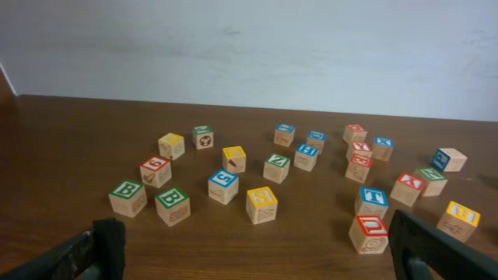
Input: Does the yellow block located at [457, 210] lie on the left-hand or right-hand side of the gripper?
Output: right
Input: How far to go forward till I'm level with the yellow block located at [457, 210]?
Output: 17.0 cm
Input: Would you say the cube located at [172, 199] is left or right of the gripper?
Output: left
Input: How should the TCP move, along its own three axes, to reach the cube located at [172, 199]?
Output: 9.0 cm left; 12.2 cm down; 16.6 cm forward
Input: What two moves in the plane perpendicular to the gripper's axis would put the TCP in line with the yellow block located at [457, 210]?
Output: 25.8 cm right; 14.2 cm down
